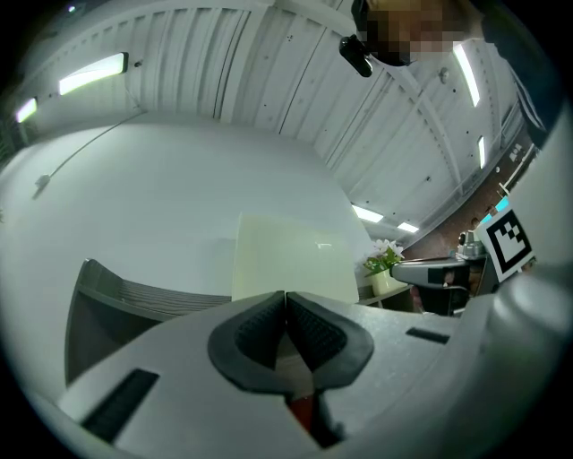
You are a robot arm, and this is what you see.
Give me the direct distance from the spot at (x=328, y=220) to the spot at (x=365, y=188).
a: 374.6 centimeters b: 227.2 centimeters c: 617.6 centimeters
b
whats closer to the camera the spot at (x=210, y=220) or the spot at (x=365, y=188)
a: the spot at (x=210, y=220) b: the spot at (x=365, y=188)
a
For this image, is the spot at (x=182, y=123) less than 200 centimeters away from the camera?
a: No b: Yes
b
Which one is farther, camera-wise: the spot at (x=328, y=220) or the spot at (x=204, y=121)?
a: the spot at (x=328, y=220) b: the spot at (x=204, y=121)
b
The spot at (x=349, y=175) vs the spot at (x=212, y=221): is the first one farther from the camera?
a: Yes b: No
a
